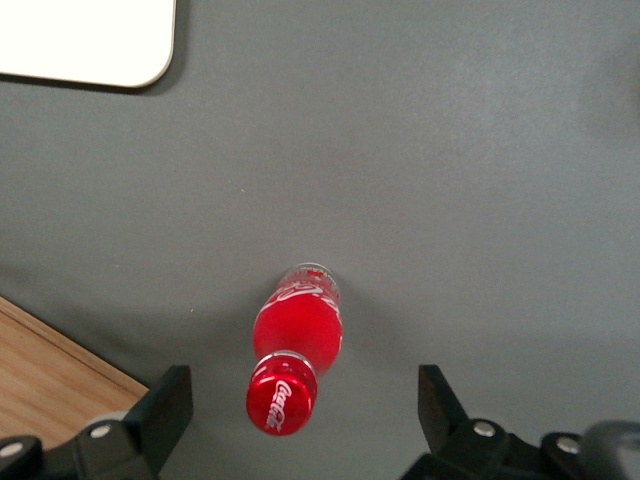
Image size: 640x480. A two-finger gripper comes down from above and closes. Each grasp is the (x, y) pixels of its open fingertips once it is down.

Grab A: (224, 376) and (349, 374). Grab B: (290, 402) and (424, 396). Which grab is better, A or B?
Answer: A

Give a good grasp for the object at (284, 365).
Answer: [[234, 361], [337, 382]]

